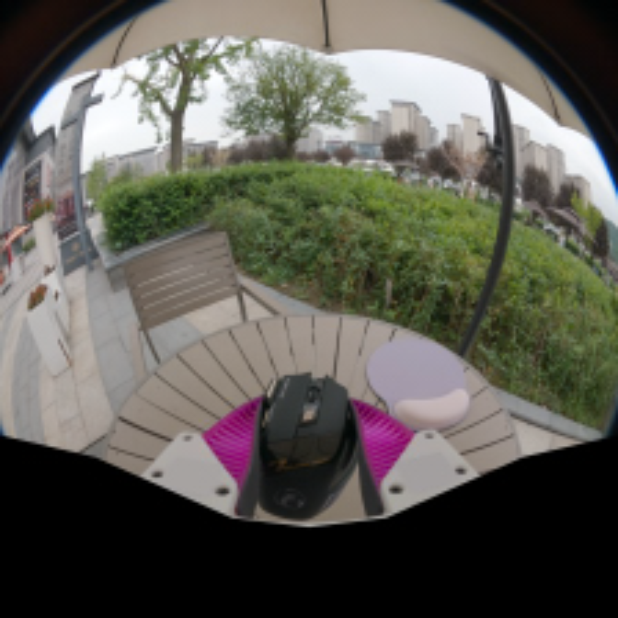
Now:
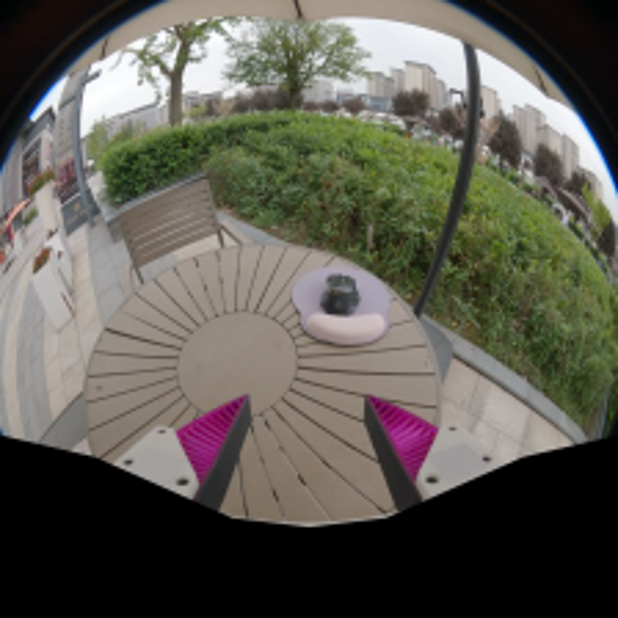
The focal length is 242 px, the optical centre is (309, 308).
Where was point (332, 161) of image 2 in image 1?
[344, 213]
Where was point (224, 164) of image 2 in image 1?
[230, 216]
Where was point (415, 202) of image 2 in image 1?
[435, 254]
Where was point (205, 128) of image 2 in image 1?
[207, 176]
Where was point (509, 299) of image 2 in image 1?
[526, 336]
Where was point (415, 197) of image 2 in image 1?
[434, 248]
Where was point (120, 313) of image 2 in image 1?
[135, 397]
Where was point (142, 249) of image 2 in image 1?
[150, 309]
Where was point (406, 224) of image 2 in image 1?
[429, 277]
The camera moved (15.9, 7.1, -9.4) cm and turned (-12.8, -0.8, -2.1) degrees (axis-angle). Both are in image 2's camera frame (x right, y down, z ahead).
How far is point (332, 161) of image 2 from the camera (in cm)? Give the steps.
In image 1: (344, 213)
Lens distortion: too large to triangulate
Depth ≈ 182.4 cm
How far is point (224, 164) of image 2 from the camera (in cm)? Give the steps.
In image 1: (230, 216)
Lens distortion: too large to triangulate
Depth ≈ 227.3 cm
